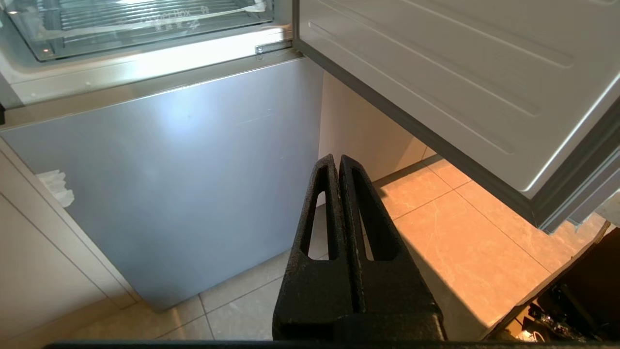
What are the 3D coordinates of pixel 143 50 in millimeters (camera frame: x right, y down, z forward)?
(-319, -235, 595)

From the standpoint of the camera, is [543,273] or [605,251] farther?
[543,273]

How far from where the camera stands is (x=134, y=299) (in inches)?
42.16

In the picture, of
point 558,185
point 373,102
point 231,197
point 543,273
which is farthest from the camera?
point 543,273

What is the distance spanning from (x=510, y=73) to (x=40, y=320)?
1.287 meters

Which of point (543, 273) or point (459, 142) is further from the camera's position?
point (543, 273)

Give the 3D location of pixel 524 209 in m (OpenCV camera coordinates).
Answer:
(0.256, 0.042, 0.372)

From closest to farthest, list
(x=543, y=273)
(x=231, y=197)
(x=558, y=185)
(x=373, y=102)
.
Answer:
(x=558, y=185) < (x=373, y=102) < (x=231, y=197) < (x=543, y=273)

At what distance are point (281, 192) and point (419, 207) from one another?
73.3cm

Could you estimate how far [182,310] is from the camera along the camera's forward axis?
1074 millimetres

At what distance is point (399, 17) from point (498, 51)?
14.3 centimetres

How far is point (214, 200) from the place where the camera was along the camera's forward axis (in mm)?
838

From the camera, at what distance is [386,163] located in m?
1.319

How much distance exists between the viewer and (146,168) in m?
0.673

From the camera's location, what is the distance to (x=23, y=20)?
49.7cm

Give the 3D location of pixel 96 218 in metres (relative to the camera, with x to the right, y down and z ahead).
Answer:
(-0.473, 0.098, 0.687)

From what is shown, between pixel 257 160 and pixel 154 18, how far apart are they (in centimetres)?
38.3

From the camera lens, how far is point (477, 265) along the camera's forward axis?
122.6 centimetres

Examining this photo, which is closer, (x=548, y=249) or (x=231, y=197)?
(x=231, y=197)

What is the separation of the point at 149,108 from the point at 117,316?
2.769 ft

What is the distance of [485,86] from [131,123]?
1.938ft

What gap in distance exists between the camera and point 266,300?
1.108 m

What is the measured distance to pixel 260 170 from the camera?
0.855 metres
